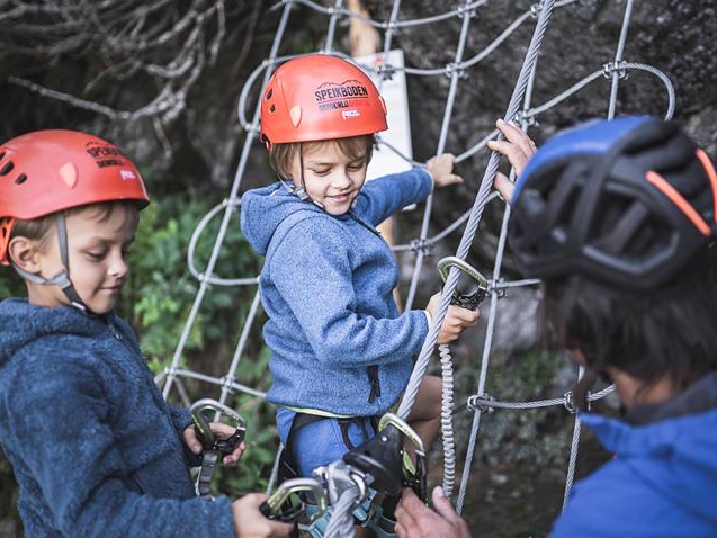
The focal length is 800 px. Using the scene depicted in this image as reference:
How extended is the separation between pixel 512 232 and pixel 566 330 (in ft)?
0.67

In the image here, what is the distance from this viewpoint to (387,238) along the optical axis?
3.11 metres

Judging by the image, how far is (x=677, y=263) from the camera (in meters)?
1.10

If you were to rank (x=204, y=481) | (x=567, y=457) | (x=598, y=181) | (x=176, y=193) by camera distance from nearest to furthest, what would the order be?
1. (x=598, y=181)
2. (x=204, y=481)
3. (x=567, y=457)
4. (x=176, y=193)

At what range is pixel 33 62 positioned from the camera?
4081mm

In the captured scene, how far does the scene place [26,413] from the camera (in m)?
1.38

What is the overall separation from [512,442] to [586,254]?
2.81 metres

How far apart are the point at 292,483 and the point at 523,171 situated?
634 millimetres

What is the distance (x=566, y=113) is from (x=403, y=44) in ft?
2.74

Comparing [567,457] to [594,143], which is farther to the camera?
[567,457]

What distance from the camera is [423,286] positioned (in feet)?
14.3

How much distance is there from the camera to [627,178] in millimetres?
1100

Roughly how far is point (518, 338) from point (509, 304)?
183 mm

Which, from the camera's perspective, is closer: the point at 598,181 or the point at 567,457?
the point at 598,181

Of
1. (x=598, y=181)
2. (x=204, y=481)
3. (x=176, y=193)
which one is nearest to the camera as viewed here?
(x=598, y=181)

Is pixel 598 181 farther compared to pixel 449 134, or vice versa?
pixel 449 134

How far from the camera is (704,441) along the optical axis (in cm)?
104

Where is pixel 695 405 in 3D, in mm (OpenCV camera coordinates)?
(470, 191, 1108)

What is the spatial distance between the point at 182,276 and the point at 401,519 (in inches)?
105

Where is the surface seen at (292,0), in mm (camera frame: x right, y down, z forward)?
(-271, -1097, 3252)

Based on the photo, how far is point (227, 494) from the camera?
357 cm

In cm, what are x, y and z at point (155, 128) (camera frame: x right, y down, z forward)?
(-106, -73, 417)

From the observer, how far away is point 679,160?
115cm
